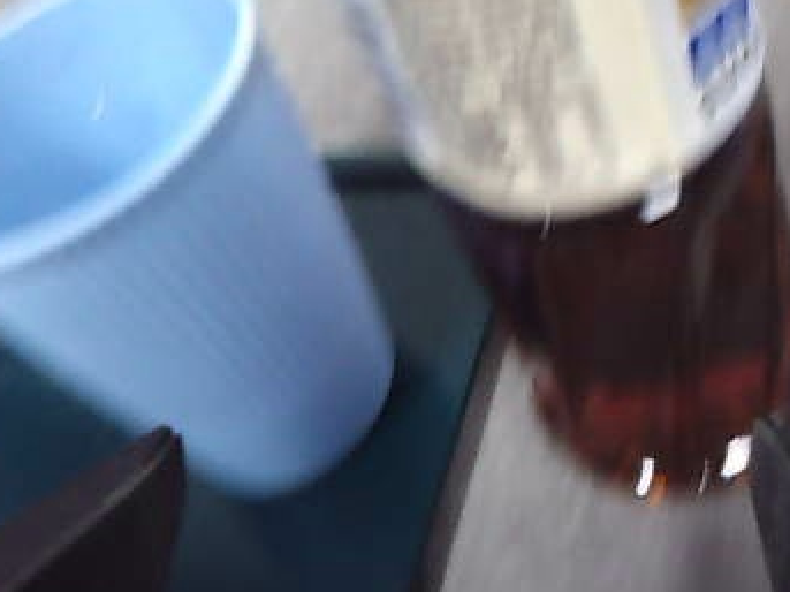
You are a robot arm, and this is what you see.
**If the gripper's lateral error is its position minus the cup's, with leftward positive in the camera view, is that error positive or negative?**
negative

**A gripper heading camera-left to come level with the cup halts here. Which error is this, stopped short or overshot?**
stopped short

